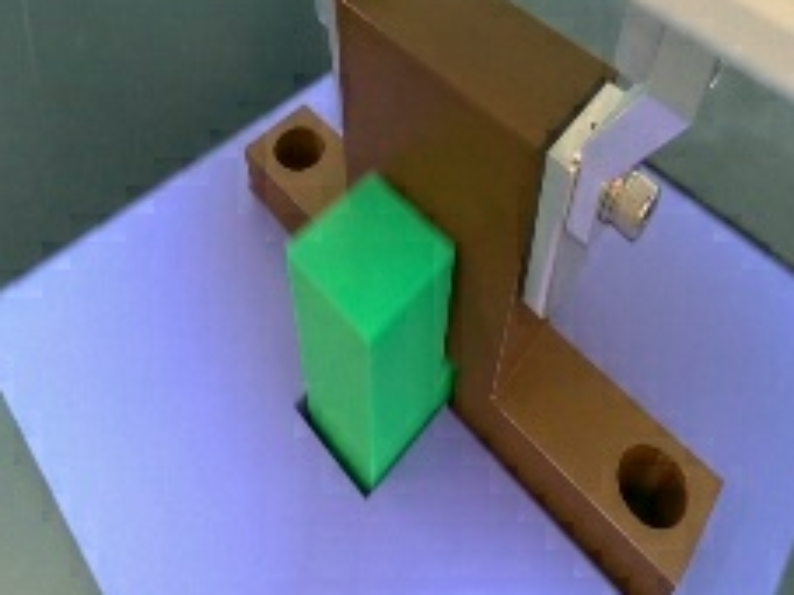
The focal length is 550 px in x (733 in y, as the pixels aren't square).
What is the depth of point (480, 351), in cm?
15.2
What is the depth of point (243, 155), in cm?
23.0
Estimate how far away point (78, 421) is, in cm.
16.6
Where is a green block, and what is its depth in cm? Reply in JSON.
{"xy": [369, 278], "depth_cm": 13.0}
